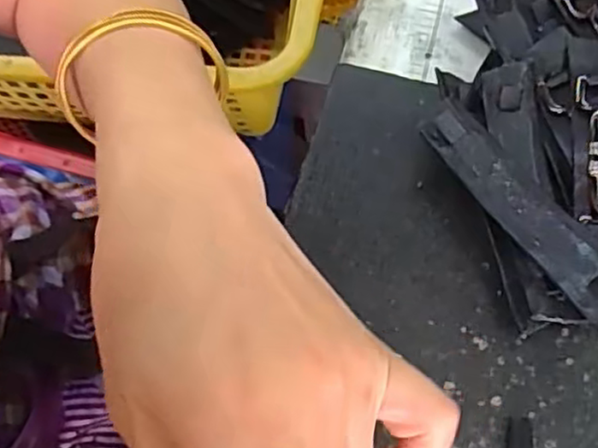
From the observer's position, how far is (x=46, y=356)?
379mm

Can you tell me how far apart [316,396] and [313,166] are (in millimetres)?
160

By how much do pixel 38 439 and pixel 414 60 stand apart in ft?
0.935

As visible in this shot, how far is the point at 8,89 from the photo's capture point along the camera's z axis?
1.739 feet

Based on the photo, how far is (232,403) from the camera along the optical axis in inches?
5.36

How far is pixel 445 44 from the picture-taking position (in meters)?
0.339

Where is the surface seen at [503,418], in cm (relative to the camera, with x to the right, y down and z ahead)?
(7.8, 7.4, 24.4)

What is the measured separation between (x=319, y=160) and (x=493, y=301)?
0.097 meters

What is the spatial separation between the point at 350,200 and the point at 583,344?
0.112 m

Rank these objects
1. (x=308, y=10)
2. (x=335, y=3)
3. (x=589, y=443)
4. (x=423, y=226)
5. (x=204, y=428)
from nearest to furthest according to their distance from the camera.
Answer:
(x=204, y=428) → (x=589, y=443) → (x=423, y=226) → (x=308, y=10) → (x=335, y=3)

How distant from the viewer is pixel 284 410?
139 mm

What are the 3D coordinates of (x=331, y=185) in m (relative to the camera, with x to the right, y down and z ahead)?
(0.015, -0.017, 0.287)

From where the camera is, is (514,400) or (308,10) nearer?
(514,400)

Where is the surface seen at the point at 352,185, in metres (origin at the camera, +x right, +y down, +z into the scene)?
(0.024, -0.016, 0.286)

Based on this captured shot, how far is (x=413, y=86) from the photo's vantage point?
1.000 feet

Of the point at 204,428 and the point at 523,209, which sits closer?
the point at 204,428

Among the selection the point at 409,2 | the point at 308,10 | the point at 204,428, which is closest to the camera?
the point at 204,428

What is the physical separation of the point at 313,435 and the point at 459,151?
0.157m

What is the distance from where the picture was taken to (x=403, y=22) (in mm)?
346

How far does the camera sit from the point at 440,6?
0.351 metres

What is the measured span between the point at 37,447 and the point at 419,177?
253mm

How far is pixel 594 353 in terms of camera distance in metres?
0.250

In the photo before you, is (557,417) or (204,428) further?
(557,417)
